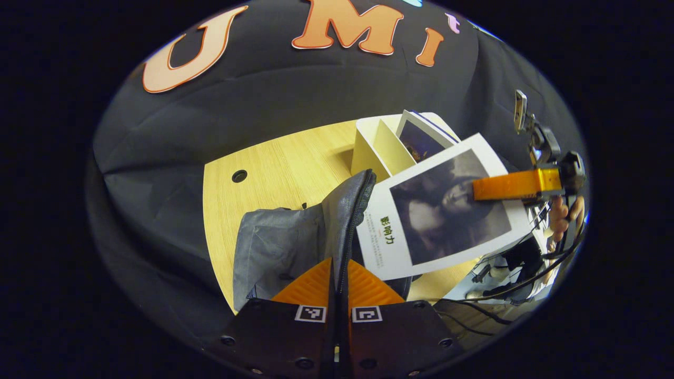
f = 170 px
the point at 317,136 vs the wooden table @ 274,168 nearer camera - the wooden table @ 274,168
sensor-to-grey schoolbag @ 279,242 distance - 34.1 cm
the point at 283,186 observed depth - 47.8 cm
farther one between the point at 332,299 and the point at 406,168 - the point at 406,168
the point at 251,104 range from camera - 41.0 cm
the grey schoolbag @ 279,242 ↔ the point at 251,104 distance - 46.5 cm
